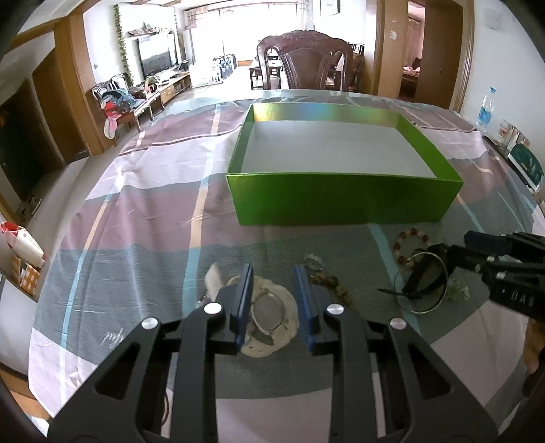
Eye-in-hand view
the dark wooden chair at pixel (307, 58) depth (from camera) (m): 0.760
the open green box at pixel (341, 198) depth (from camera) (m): 0.200
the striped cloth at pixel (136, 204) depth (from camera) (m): 0.262
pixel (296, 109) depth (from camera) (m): 0.322
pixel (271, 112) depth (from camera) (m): 0.327
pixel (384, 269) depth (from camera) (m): 0.193
